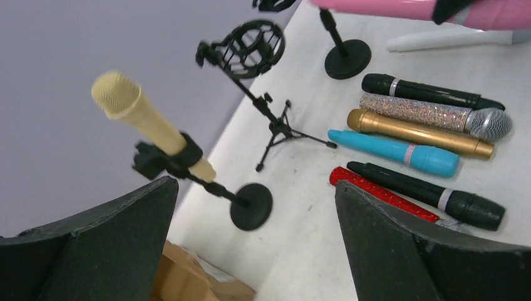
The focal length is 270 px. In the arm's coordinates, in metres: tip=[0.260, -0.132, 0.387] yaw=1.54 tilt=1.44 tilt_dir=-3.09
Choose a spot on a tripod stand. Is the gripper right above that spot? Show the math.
Tripod stand: pixel (255, 56)
Spot straight below the gripper: (386, 269)
Error right in the picture ≈ -0.068 m
Error up in the picture ≈ 0.237 m
Picture right, in the arm's axes = (cos(yaw), sin(yaw)) = (cos(1.54), sin(1.54)) = (0.031, 1.000)
Picture up, in the arm's axes = (-sin(yaw), cos(yaw)) = (-1.000, 0.031)
Move = error right × picture right + error up × picture up = -0.068 × (0.031, 1.000) + 0.237 × (-1.000, 0.031) = (-0.239, -0.061) m
New position = tip + move = (0.260, -0.132) + (-0.239, -0.061) = (0.021, -0.193) m
Length of the move = √((-0.239)² + (-0.061)²) = 0.247 m
Lined up (within 0.02 m)? 0.247 ≥ 0.02, so no
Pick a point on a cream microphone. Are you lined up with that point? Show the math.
Cream microphone: pixel (120, 98)
Spot straight below the gripper: (386, 269)
Error right in the picture ≈ -0.173 m
Error up in the picture ≈ 0.135 m
Picture right, in the arm's axes = (cos(yaw), sin(yaw)) = (cos(1.54), sin(1.54)) = (0.031, 1.000)
Picture up, in the arm's axes = (-sin(yaw), cos(yaw)) = (-1.000, 0.031)
Move = error right × picture right + error up × picture up = -0.173 × (0.031, 1.000) + 0.135 × (-1.000, 0.031) = (-0.140, -0.169) m
New position = tip + move = (0.260, -0.132) + (-0.140, -0.169) = (0.120, -0.301) m
Length of the move = √((-0.140)² + (-0.169)²) = 0.219 m
Lined up (within 0.02 m)? 0.219 ≥ 0.02, so no
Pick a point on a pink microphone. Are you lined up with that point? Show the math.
Pink microphone: pixel (491, 15)
Spot straight below the gripper: (386, 269)
Error right in the picture ≈ 0.178 m
Error up in the picture ≈ 0.188 m
Picture right, in the arm's axes = (cos(yaw), sin(yaw)) = (cos(1.54), sin(1.54)) = (0.031, 1.000)
Picture up, in the arm's axes = (-sin(yaw), cos(yaw)) = (-1.000, 0.031)
Move = error right × picture right + error up × picture up = 0.178 × (0.031, 1.000) + 0.188 × (-1.000, 0.031) = (-0.182, 0.184) m
New position = tip + move = (0.260, -0.132) + (-0.182, 0.184) = (0.078, 0.052) m
Length of the move = √((-0.182)² + 0.184²) = 0.259 m
Lined up (within 0.02 m)? 0.259 ≥ 0.02, so no
